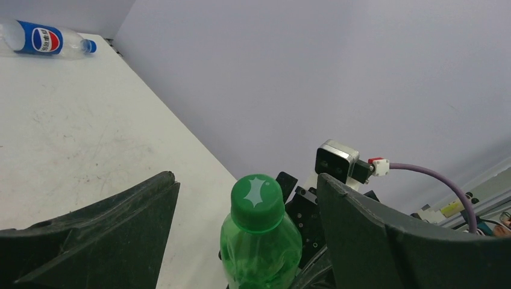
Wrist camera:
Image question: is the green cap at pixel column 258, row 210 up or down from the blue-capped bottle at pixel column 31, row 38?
down

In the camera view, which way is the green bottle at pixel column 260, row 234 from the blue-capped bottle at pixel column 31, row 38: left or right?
right

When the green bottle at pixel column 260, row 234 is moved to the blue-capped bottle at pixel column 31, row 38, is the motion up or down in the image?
up

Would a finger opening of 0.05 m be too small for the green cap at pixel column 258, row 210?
nope

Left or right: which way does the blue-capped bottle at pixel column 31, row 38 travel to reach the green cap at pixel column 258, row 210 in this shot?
right

